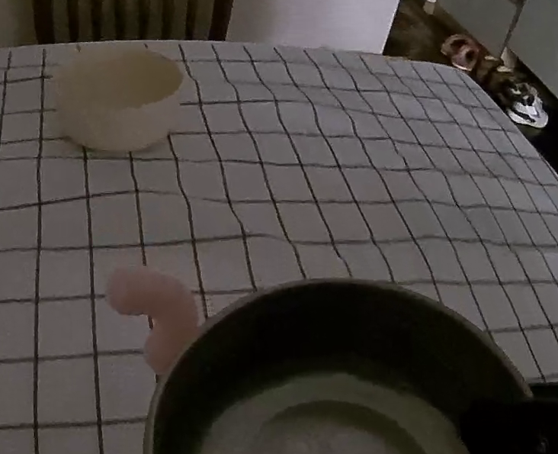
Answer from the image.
Q1. please estimate depth for the spot at pixel <472, 202>
I need it in centimeters. Number only.
A1. 55.9

Q2. The spot at pixel <550, 135> vs the spot at pixel <447, 278>, which is nearer the lens?
A2. spot at pixel <447, 278>

Q3. What's the length of the vector from the spot at pixel <476, 238> to the spot at pixel <447, 278>, in centimeters? Number only.
A3. 7.3

